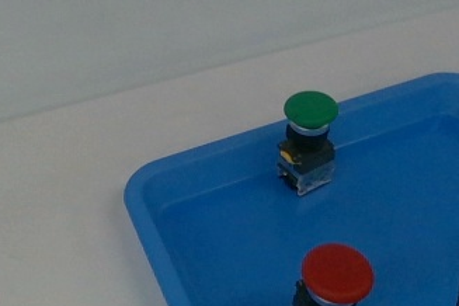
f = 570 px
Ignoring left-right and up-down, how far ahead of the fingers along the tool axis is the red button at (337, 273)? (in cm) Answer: The red button at (337, 273) is 15.4 centimetres ahead.
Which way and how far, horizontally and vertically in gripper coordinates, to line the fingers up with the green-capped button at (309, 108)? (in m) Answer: Move 0.085 metres right and 0.095 metres down.
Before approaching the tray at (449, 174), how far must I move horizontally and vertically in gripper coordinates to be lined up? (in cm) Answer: The alignment correction needed for the tray at (449, 174) in the gripper's own frame is 20.7 centimetres right and 15.9 centimetres down.
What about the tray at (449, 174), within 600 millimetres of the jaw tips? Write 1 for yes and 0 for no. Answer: 1
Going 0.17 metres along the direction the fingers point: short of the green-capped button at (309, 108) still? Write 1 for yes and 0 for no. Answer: 1
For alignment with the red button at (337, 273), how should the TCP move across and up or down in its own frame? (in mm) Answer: Move the gripper 76 millimetres right and 128 millimetres down.
